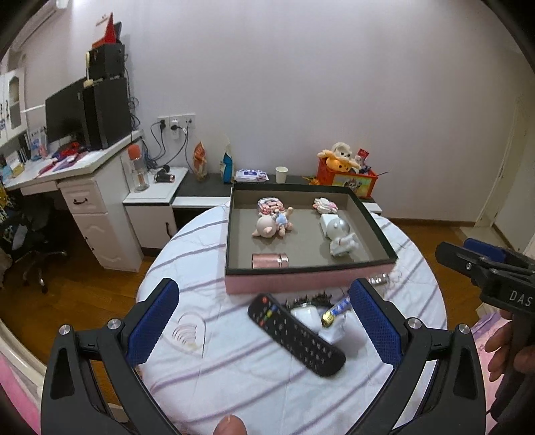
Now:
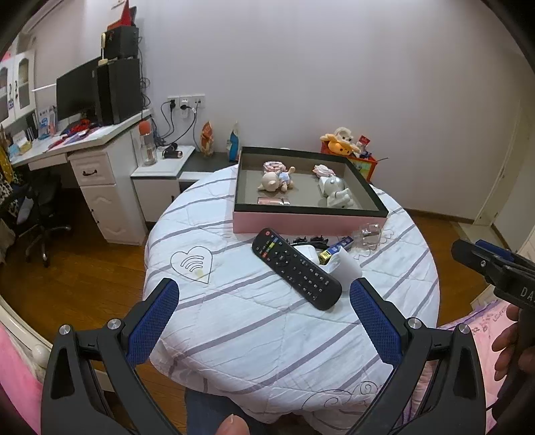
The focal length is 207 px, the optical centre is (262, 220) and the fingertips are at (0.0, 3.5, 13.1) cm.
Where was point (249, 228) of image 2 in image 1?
[244, 289]
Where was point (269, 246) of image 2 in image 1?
[267, 315]
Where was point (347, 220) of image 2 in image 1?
[352, 273]
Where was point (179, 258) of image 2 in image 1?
[169, 327]
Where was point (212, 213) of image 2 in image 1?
[203, 271]
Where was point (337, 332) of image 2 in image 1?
[339, 398]
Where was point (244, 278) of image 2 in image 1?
[240, 350]
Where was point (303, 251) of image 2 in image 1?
[304, 318]
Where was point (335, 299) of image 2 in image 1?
[338, 367]
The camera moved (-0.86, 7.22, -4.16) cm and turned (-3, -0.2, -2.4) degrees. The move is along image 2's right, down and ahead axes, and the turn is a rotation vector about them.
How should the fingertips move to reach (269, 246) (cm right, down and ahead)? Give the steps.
Match in image 1: (267, 315)
Lens distortion: too large to triangulate
Depth by eye ~ 29.9 cm
Right of the camera = (x - centre x) * depth / focal length = (269 - 262) * 29.9 / 207 = 1.0 cm
Down from the camera = (y - centre y) * depth / focal length = (246 - 220) * 29.9 / 207 = 3.8 cm
Offset = (right, down, depth) - fingertips = (1.0, 3.8, 29.9) - (0.0, 3.5, 13.1) = (1.0, 0.3, 16.8) cm
Between the fingers? no
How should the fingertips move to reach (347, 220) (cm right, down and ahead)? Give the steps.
Match in image 1: (352, 273)
Lens distortion: too large to triangulate
Depth by eye ~ 33.4 cm
Right of the camera ~ 14.6 cm
Down from the camera ~ 0.0 cm
Offset = (right, down, depth) - fingertips = (14.6, 0.0, 33.4) - (0.0, 3.5, 13.1) = (14.6, -3.5, 20.3) cm
Between the fingers? no
